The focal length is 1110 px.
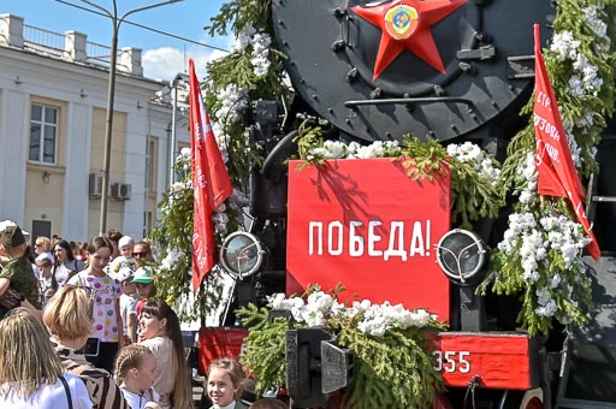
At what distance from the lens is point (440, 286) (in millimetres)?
5910

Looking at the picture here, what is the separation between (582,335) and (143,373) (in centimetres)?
242

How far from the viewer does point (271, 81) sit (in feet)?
23.1

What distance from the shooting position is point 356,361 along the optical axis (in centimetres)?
560

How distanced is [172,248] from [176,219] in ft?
0.60

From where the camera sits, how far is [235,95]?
6.96 meters

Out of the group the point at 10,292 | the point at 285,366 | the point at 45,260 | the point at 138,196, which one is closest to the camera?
the point at 285,366

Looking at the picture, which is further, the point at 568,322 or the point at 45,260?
the point at 45,260

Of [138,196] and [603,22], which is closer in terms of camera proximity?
[603,22]

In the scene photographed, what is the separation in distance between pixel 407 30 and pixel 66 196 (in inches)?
990

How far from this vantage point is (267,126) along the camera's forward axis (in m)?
6.98

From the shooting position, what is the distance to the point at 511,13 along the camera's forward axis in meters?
6.21

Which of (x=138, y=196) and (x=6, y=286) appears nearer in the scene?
(x=6, y=286)

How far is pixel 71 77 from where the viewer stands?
2996cm

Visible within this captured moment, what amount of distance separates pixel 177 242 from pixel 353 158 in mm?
1410

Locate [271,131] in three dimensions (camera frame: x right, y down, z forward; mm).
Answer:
(-231, -461, 7008)

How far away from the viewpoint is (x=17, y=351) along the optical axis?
3.71 meters

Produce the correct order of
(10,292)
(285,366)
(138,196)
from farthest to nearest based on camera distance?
(138,196) → (10,292) → (285,366)

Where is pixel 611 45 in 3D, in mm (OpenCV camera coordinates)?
(1637, -859, 5962)

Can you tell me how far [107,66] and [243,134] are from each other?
24.9 metres

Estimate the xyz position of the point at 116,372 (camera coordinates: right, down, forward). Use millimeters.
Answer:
(-790, 687, 4657)

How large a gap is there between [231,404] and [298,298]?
1.08 meters

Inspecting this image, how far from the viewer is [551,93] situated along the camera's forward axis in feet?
18.8
